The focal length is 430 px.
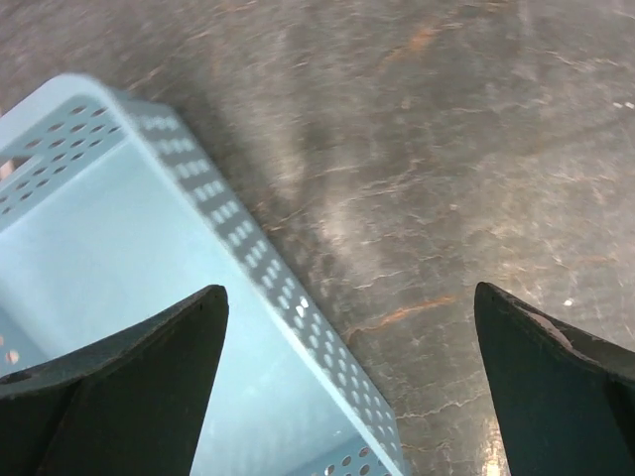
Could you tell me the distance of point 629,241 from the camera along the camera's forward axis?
0.870 ft

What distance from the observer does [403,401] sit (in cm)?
31.5

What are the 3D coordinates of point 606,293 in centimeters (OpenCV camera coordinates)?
(19.8, 3.8, 27.6)

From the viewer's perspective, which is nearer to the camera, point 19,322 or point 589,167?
point 589,167

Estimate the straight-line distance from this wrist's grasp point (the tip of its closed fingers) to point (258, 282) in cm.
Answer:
8.4

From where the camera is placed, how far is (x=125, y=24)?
26.6 cm

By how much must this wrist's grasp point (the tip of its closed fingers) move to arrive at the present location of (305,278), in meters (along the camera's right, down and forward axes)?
(-0.019, 0.009, 0.149)

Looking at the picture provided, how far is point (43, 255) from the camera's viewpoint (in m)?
0.31

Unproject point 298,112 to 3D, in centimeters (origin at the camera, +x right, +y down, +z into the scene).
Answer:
(-1.2, -7.8, 26.8)

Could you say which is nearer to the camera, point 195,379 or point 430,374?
point 195,379

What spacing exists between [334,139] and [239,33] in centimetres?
8.4

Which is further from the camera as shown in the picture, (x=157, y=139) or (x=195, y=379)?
(x=157, y=139)

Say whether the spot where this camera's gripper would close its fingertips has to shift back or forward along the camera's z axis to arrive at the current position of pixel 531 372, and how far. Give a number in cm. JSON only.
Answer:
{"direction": "back", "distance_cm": 5.2}

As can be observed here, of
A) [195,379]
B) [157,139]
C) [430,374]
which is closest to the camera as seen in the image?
[195,379]

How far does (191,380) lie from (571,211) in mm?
253

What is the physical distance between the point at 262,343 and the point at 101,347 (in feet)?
0.73

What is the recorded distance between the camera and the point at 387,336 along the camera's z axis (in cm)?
30.2

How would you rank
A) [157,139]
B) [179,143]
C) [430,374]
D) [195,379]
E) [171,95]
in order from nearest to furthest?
[195,379]
[157,139]
[179,143]
[171,95]
[430,374]

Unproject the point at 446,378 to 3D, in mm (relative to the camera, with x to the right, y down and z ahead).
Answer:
(95, 103, 306)

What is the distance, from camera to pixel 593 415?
0.07 meters

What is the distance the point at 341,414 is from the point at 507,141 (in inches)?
8.90

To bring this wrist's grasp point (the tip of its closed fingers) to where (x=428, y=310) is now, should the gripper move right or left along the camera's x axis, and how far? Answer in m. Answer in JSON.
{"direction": "right", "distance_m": 0.066}

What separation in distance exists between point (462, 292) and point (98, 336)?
0.26 meters

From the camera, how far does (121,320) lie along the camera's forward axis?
1.045 ft

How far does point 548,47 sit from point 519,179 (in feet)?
0.26

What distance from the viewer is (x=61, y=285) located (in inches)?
12.43

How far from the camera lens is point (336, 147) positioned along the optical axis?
0.891 feet
